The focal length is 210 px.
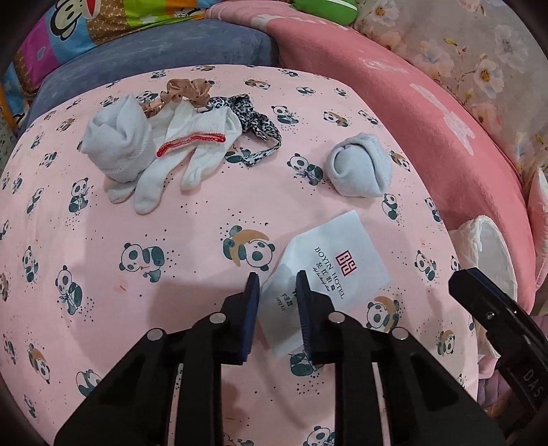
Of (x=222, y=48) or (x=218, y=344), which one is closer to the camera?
(x=218, y=344)

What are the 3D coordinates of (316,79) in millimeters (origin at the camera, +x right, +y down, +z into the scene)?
(64, -250, 297)

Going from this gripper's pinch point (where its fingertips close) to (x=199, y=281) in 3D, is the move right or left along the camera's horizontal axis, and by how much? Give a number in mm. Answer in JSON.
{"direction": "left", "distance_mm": 50}

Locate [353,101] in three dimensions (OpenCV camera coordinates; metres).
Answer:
(0.123, -0.202, 0.288)

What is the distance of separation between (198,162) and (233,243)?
0.067m

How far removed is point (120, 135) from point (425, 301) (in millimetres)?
277

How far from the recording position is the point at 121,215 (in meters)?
0.125

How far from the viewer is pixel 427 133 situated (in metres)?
0.306

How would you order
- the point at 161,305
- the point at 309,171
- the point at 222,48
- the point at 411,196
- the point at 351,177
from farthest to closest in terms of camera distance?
the point at 222,48 → the point at 411,196 → the point at 309,171 → the point at 351,177 → the point at 161,305

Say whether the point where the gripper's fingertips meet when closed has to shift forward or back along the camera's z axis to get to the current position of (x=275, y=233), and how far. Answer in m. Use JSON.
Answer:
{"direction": "forward", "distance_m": 0.019}

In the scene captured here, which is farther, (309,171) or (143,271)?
(309,171)

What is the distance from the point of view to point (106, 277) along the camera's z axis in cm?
10.5

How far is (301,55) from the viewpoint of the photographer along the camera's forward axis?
0.416m

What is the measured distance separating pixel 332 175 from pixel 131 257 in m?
0.158

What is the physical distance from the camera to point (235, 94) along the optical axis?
0.215 m

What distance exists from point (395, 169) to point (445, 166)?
0.207 metres

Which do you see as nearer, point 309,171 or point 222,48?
point 309,171

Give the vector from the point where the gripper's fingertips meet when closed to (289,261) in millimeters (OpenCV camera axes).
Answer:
(7, -12, 3)

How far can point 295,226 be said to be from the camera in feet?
0.510

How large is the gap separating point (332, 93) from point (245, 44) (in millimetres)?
357

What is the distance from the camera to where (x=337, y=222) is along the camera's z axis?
0.527 feet

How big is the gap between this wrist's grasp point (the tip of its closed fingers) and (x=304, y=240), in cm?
3.2

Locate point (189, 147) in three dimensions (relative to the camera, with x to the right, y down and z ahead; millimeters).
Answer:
(-70, -60, 145)

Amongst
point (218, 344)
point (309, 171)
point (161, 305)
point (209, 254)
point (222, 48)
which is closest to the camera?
point (218, 344)

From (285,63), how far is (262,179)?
53.3 cm

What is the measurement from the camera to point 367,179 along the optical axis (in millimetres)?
155

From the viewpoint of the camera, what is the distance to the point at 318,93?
265 millimetres
